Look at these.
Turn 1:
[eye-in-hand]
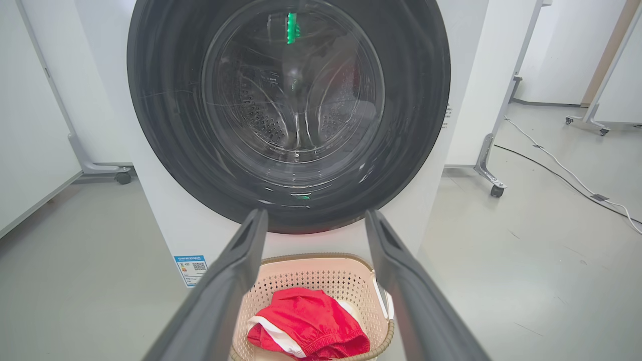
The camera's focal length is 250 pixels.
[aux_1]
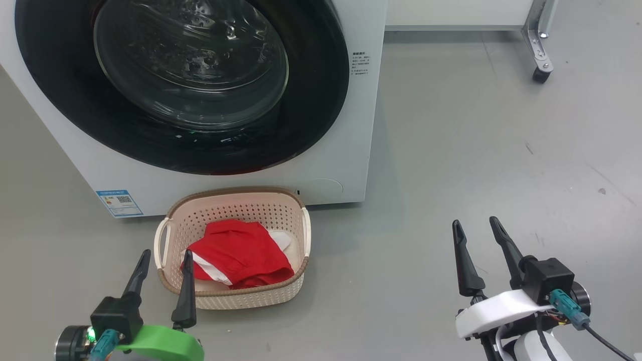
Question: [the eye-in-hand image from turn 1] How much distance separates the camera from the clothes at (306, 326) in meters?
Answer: It's 0.435 m away.

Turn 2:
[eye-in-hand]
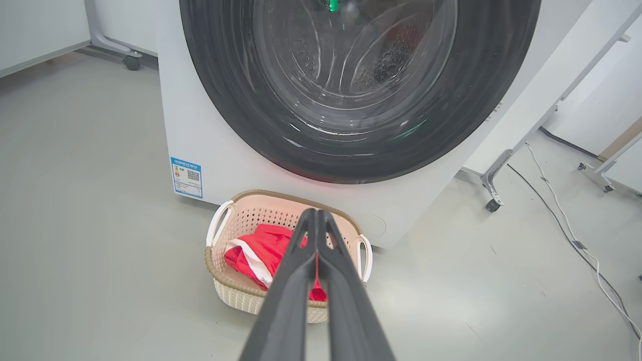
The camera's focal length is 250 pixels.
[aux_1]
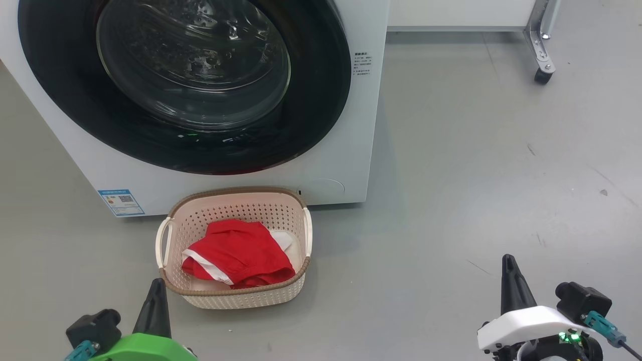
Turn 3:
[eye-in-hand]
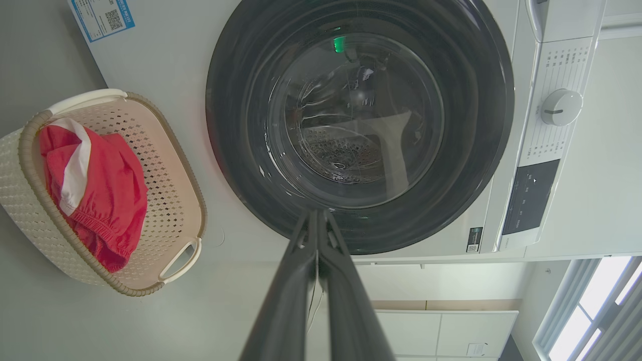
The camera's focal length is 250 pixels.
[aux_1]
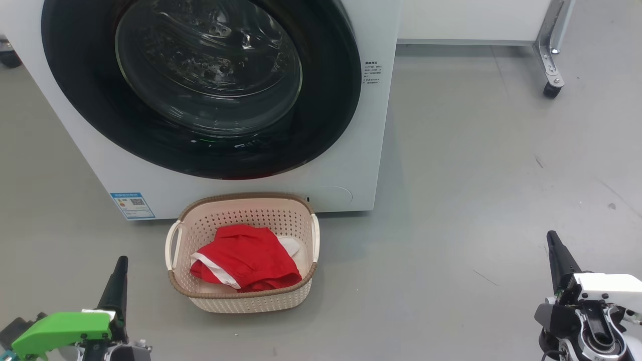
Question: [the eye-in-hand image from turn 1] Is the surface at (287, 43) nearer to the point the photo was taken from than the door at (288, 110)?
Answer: yes

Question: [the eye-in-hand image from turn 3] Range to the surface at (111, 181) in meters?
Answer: About 0.336 m.

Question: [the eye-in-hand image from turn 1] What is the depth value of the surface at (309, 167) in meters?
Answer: Roughly 0.492 m.

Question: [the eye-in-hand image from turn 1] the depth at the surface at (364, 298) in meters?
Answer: It's about 0.551 m away.

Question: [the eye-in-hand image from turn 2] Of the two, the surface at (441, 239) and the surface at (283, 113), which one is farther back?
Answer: The surface at (441, 239) sits farther back.

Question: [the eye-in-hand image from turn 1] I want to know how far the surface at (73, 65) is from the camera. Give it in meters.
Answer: It's about 0.815 m away.

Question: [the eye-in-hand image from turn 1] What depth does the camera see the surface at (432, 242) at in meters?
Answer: 0.819 m.

